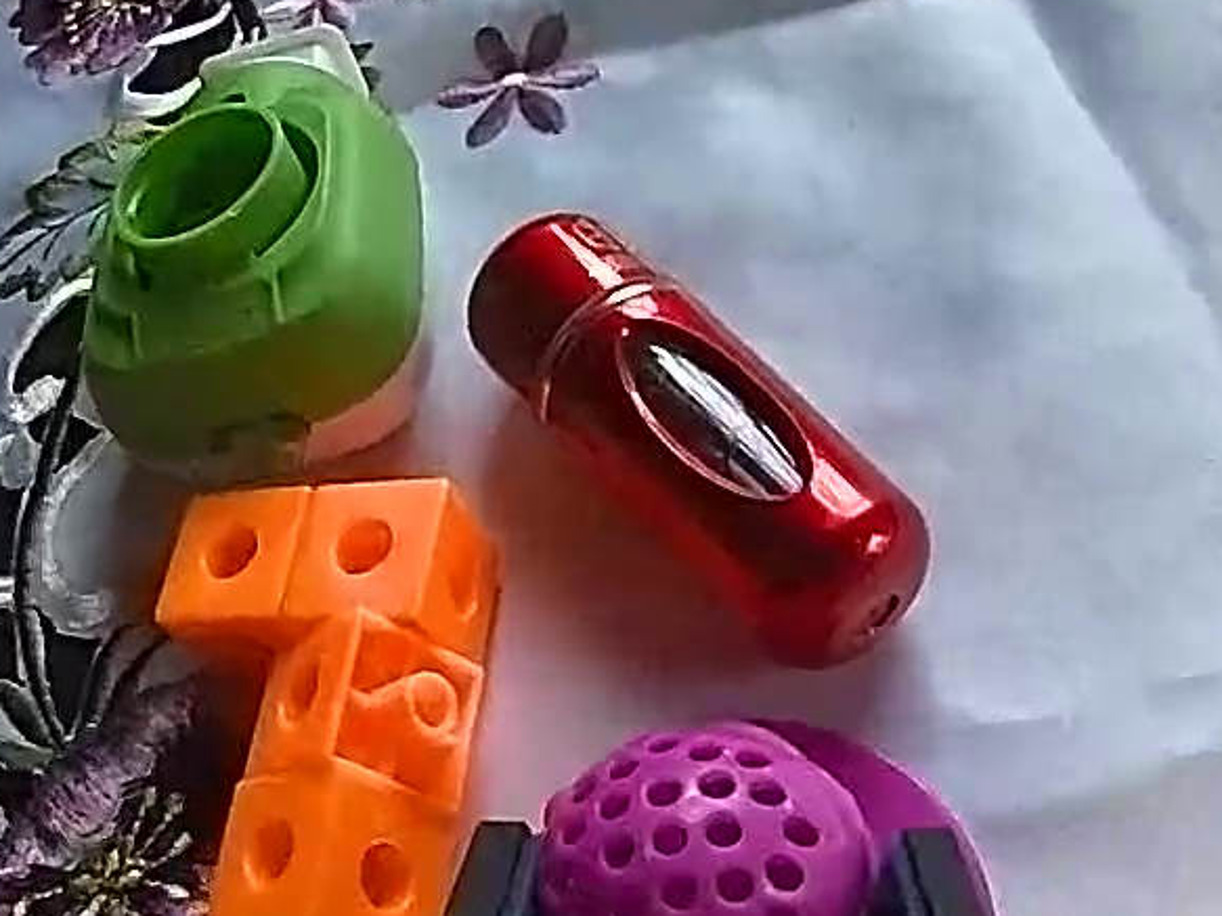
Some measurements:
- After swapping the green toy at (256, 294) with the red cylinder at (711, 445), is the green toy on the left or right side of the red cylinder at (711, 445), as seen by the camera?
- Right
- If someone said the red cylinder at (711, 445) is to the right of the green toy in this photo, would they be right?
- Yes
